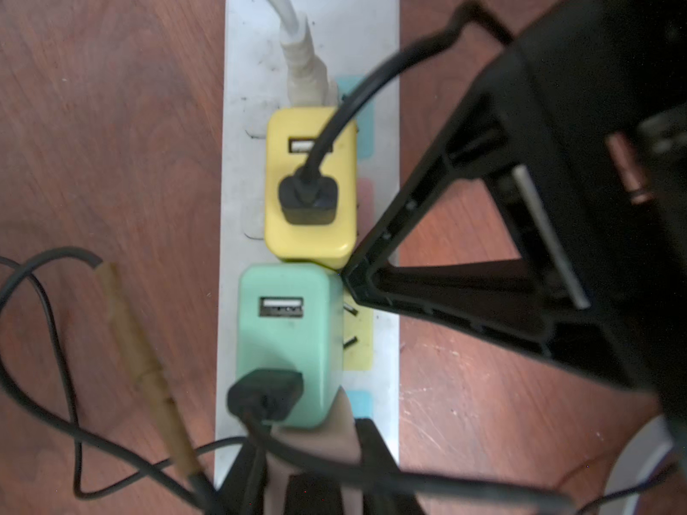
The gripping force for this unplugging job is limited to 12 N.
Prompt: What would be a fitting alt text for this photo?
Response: A robot gripper reaches over a white power strip holding colorful USB chargers on a reddish-brown wooden surface.

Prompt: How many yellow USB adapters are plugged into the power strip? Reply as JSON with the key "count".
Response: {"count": 1}

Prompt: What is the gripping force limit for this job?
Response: 12 N

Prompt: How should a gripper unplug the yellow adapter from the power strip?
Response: Grip its body firmly and pull it straight out of the strip rather than tugging on the cable.

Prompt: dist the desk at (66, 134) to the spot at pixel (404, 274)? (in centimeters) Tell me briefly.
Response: 19.4cm

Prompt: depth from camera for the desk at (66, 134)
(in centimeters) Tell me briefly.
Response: Around 14.7cm.

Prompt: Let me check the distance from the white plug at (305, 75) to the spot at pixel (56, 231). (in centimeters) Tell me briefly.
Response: Around 16.0cm, point to point.

